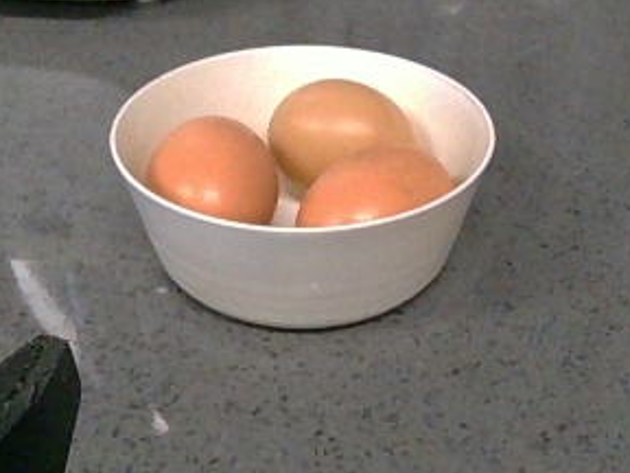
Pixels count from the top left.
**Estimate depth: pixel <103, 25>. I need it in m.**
About 0.461 metres.

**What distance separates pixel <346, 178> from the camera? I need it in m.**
About 0.255 metres.

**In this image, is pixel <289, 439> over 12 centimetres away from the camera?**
Yes.

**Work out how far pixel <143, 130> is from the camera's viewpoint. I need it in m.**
About 0.282 metres.

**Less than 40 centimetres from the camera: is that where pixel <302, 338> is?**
Yes.

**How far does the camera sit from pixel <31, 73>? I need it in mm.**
About 412 millimetres.

